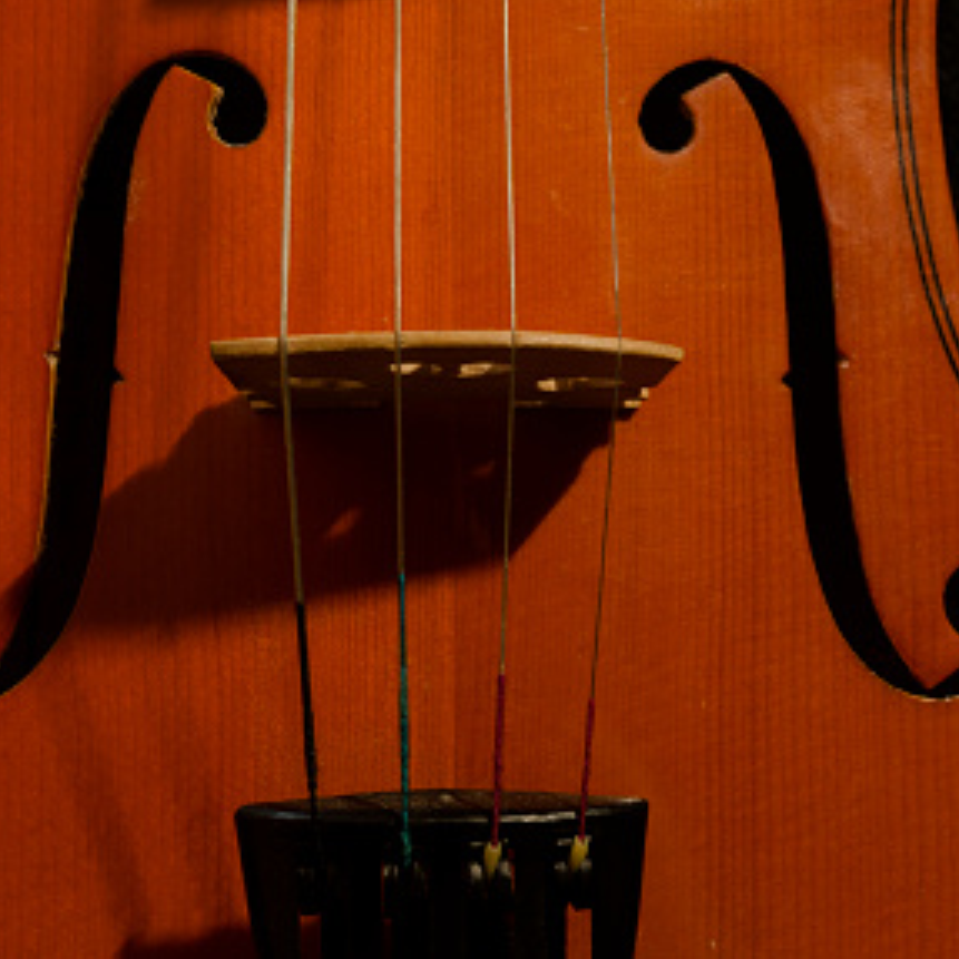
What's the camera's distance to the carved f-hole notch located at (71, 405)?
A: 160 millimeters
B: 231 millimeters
B
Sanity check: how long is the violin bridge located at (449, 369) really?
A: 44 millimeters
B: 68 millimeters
A
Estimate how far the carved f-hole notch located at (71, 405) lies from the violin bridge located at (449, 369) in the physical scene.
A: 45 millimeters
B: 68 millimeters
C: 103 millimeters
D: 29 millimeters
A
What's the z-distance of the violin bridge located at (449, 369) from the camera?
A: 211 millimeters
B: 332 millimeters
A
